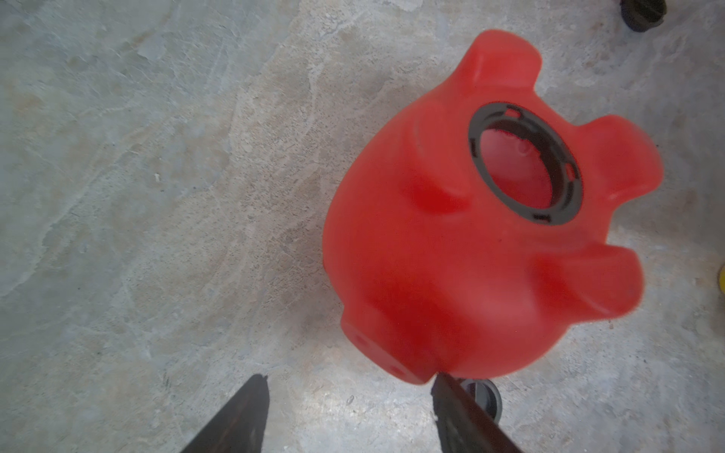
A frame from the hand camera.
(1) What depth does the camera see pixel (181, 285) at?
A) 0.148 metres
B) 0.574 metres
C) 1.131 metres
D) 0.291 metres
Solution: A
(2) How far does the camera sit from pixel (122, 413)?
A) 0.139 metres
B) 0.205 metres
Solution: A
(3) How much is the distance from pixel (499, 387) to pixel (405, 14)?
A) 0.127 metres
B) 0.248 metres
Solution: B
